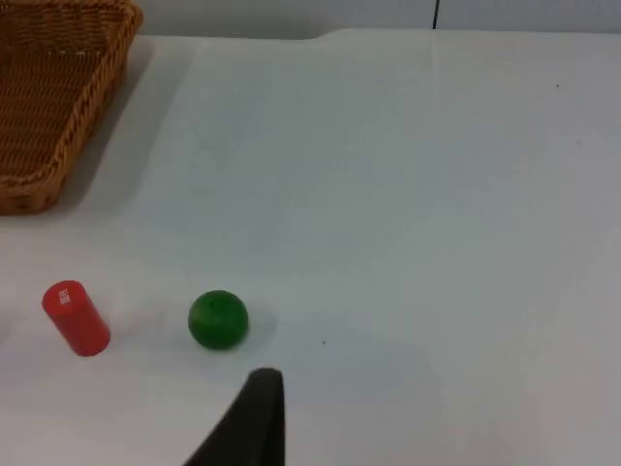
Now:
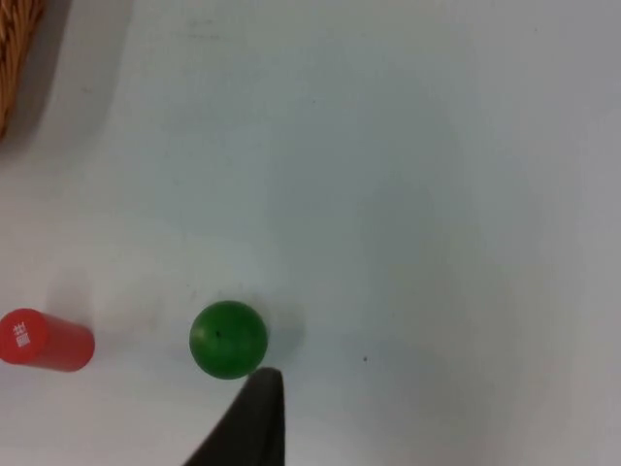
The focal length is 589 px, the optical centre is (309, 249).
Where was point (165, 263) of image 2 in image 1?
[170, 283]
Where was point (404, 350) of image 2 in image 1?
[355, 337]
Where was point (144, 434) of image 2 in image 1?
[144, 399]
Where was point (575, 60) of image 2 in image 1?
[470, 160]
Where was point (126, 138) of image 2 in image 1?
[147, 206]
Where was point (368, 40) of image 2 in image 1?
[325, 150]
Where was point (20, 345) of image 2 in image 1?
[62, 302]
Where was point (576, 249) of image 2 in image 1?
[481, 270]
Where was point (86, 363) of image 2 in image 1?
[101, 351]
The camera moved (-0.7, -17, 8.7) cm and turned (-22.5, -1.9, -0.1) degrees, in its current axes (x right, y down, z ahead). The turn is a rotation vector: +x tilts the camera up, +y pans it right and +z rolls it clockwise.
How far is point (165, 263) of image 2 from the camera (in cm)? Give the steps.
Match in image 1: (170, 283)
Lens distortion: small
Without the rotation = (170, 283) rotated by (22.5, 1.9, 0.1) degrees = (184, 44)
Disparity in y = 44 - 263 = -219 px
Pixels from centre = 44 - 249 = -205 px
Depth = (focal length * move down - pixels from centre * move ahead) / disparity = (589 * (-17) - (-205) * 8.7) / (-219) = (-10013 - (-1783.5)) / (-219) = -8229.5 / (-219) = 37.6 cm
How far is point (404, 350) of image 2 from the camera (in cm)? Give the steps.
Match in image 1: (355, 337)
Lens distortion: small
Without the rotation = (355, 337) rotated by (22.5, 1.9, 0.1) degrees = (376, 102)
Disparity in y = 102 - 350 = -248 px
Pixels from centre = 102 - 249 = -147 px
Depth = (focal length * move down - pixels from centre * move ahead) / disparity = (589 * (-17) - (-147) * 8.7) / (-248) = (-10013 - (-1278.9)) / (-248) = -8734.1 / (-248) = 35.2 cm
